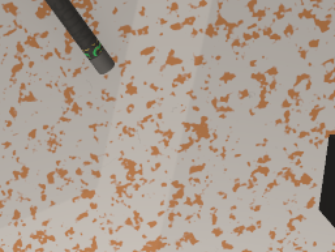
<question>For this image, determine the depth of the point at (31, 114).
[a] 411 millimeters [b] 811 millimeters</question>
<answer>a</answer>
<question>what depth is the point at (296, 21) at
[a] 424 millimeters [b] 221 millimeters</question>
<answer>a</answer>
<question>What's the depth to the point at (216, 227)?
[a] 1550 millimeters [b] 858 millimeters [c] 475 millimeters</question>
<answer>c</answer>
<question>So is the point at (265, 94) further from the camera than 200 millimeters, would you say?
[a] No [b] Yes</question>
<answer>b</answer>
<question>Distance from camera to the point at (141, 81): does it exceed 200 millimeters?
[a] Yes [b] No</question>
<answer>a</answer>
